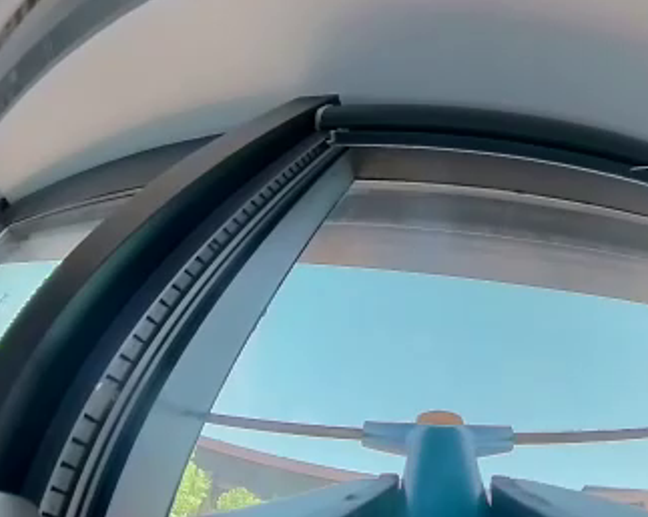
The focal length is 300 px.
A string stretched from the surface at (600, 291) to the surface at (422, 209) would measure 338 mm.
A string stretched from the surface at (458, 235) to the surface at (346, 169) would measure 218 mm.
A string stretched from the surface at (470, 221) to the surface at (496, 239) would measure 57 mm.
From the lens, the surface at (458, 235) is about 494 mm away.
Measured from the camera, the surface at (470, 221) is 494 mm away.
